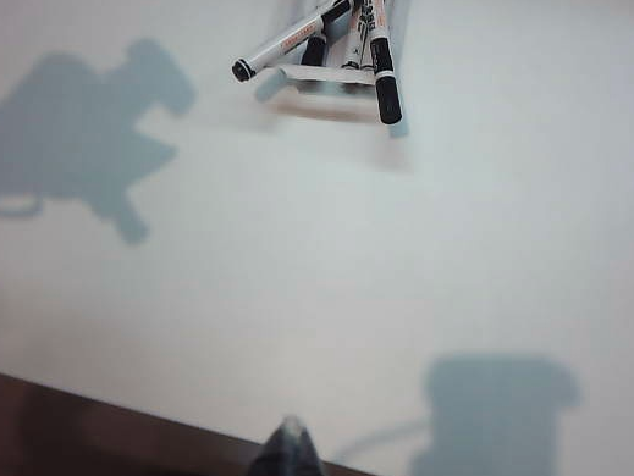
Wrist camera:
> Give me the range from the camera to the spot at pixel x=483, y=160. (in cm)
41.2
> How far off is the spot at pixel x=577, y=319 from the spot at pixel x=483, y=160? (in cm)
13.1
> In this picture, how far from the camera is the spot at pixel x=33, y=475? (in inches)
15.5
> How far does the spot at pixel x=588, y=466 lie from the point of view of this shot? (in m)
0.340
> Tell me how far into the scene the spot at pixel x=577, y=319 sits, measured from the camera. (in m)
0.367
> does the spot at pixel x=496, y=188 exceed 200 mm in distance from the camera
Yes.
